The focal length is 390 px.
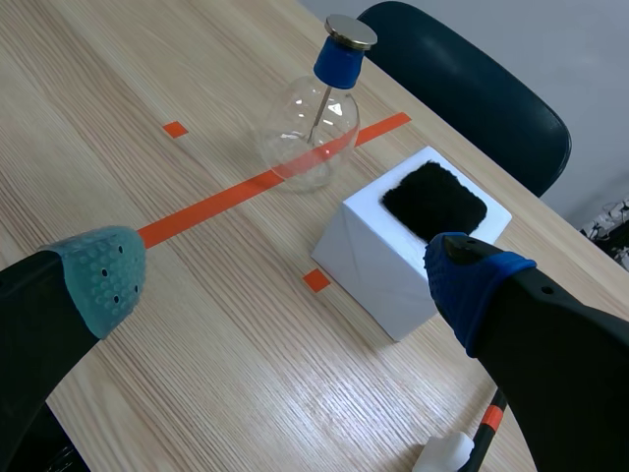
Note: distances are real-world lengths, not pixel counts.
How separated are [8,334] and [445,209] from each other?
307 mm

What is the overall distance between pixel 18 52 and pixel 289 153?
29.5 centimetres

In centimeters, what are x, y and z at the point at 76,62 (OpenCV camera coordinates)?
(-26.0, -18.3, 40.4)

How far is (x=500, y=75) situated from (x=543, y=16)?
2.500 ft

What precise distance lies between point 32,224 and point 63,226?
0.066 feet

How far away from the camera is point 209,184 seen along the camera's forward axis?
36.8 centimetres

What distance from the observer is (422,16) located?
656 millimetres

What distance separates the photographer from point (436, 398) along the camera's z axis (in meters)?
0.32

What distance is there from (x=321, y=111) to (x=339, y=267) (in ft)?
0.47

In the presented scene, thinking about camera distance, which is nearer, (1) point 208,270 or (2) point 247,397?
(2) point 247,397

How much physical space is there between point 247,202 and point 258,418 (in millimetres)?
193

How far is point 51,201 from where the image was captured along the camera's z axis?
303mm

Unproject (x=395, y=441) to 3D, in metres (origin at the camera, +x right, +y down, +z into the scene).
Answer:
(0.056, 0.155, 0.285)

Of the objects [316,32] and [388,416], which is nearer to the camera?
[388,416]

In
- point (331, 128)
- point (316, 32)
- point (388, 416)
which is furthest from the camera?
point (316, 32)

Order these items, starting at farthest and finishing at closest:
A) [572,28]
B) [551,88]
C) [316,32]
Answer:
[551,88] → [572,28] → [316,32]

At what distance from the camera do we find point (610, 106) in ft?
4.10

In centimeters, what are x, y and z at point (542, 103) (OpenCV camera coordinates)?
(35.0, -20.6, 60.1)

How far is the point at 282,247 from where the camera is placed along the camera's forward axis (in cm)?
35.4

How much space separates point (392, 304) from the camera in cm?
31.5

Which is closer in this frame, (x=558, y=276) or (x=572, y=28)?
(x=558, y=276)

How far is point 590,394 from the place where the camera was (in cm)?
6.6

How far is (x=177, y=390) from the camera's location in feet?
0.84
